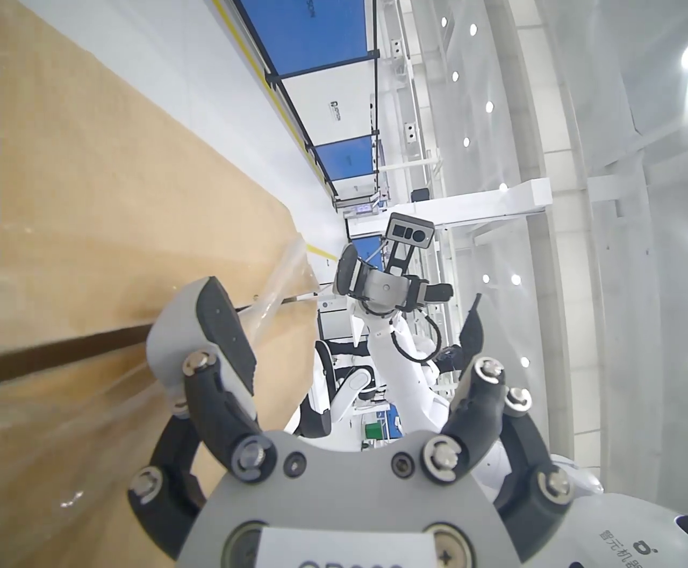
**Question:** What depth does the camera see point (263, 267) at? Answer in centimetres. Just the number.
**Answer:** 22.0

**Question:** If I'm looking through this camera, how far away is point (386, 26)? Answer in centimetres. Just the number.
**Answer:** 549.2

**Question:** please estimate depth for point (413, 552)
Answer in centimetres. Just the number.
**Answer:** 4.7

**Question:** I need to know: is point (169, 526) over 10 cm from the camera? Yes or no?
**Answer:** no

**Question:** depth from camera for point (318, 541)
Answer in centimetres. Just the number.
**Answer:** 4.9

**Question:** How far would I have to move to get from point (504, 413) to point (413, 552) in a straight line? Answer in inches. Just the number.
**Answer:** 1.9

